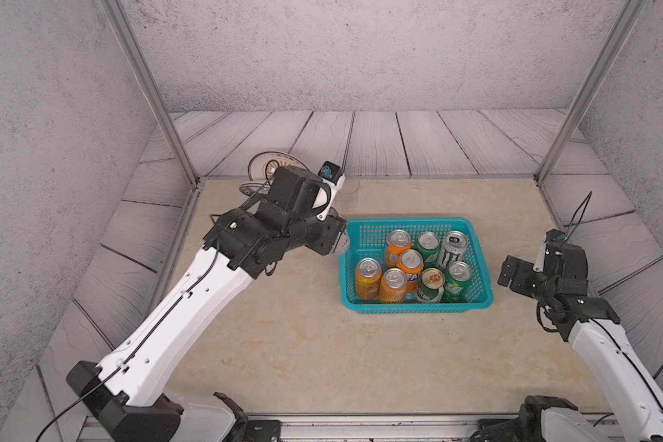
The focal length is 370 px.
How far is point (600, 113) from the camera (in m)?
0.99
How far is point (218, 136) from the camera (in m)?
1.15
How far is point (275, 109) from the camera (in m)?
1.07
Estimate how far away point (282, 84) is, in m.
1.01
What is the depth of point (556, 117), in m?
1.09
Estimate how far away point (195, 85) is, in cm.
101.6
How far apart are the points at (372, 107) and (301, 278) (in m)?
0.52
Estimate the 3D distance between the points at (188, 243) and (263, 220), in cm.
67.4
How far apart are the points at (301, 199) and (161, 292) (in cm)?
69.2
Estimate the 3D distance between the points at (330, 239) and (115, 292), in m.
0.59
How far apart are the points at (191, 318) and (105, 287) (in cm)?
55.6
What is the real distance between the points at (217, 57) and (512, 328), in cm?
101.1
